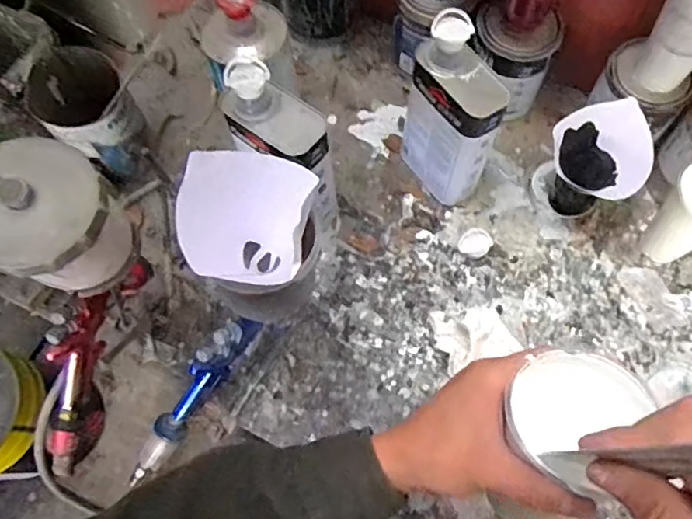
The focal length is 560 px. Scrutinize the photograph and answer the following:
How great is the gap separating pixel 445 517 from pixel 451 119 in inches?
16.96

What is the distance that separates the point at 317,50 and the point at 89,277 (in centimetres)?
52.8

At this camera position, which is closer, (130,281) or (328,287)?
(130,281)

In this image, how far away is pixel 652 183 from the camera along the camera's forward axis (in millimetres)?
729

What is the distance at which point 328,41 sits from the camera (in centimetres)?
86.5

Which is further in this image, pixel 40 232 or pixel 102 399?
pixel 102 399

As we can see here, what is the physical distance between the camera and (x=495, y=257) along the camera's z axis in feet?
2.306

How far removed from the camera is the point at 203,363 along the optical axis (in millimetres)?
563

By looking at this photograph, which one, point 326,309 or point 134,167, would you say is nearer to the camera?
point 326,309

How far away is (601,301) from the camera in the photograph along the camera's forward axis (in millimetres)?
670

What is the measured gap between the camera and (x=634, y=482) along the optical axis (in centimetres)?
20.6

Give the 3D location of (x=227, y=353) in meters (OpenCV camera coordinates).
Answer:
(-0.117, 0.094, 0.572)

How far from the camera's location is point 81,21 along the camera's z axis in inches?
50.79

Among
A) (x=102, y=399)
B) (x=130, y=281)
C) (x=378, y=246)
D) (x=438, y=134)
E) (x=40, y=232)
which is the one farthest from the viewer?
(x=102, y=399)

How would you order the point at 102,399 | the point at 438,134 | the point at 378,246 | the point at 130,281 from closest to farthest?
the point at 130,281
the point at 438,134
the point at 378,246
the point at 102,399

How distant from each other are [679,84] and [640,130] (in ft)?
0.233

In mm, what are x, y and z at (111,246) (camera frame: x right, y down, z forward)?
(-200, -11, 500)

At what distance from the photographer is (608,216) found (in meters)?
0.721

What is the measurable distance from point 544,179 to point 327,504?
55.5 cm

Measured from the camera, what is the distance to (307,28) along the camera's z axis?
0.824m

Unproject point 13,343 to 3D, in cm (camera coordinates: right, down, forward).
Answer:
(-60.8, 15.6, 108.3)

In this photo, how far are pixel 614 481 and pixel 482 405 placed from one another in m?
0.108

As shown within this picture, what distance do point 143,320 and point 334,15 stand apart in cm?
49.3
